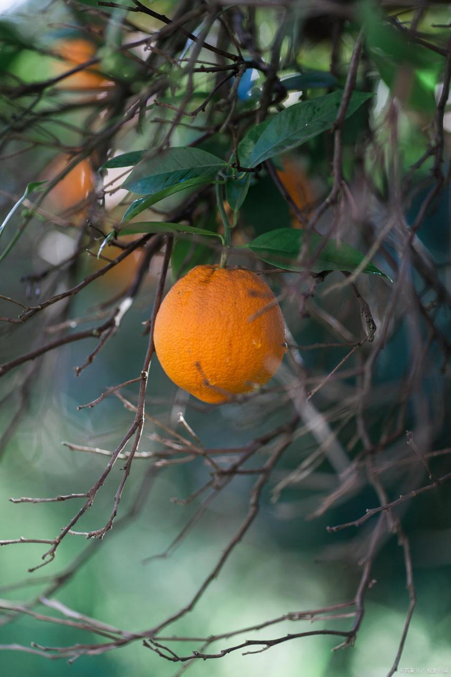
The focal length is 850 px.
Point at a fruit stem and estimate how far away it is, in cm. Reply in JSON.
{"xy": [224, 225], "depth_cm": 51.8}
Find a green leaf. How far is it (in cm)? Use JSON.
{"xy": [291, 249], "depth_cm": 49.2}
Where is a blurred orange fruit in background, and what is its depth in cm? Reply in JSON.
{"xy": [297, 186], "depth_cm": 76.2}
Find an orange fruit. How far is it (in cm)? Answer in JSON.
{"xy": [220, 333], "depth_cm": 50.0}
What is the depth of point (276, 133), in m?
0.504
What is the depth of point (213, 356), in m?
0.503
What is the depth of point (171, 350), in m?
0.508
